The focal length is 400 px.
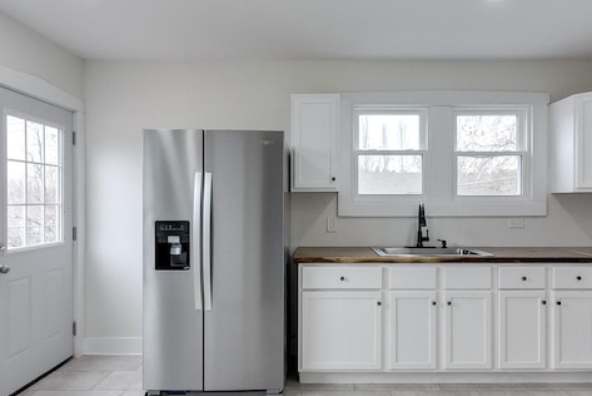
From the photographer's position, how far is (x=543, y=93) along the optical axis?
3258 millimetres

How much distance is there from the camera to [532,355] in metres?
2.71

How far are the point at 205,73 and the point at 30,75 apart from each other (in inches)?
47.9

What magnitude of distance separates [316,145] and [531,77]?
6.33 feet

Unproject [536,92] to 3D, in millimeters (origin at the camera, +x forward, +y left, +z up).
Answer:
(3266, -2021, 887)

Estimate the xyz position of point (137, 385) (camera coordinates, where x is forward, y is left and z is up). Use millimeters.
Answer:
(2951, 1124, -1336)

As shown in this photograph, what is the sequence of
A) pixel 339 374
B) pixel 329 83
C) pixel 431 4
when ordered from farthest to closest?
1. pixel 329 83
2. pixel 339 374
3. pixel 431 4

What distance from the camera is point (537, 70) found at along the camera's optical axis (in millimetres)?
3283

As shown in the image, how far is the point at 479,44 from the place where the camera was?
2.96 metres

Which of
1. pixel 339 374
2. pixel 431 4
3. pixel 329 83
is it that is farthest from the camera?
pixel 329 83

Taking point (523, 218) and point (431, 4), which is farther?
point (523, 218)

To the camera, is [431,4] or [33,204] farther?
[33,204]

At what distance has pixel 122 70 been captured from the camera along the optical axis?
11.6ft

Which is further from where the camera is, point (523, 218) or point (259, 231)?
point (523, 218)

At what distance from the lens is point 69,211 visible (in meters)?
3.42

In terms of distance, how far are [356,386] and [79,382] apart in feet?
6.51

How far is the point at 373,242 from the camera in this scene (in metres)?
3.38

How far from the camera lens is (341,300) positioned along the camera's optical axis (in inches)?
111

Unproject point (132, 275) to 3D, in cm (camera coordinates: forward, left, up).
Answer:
(352, 138, -65)

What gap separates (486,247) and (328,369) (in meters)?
1.65

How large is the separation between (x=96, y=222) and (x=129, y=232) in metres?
0.29

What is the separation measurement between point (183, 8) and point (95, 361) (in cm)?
279

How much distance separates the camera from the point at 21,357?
2911 mm
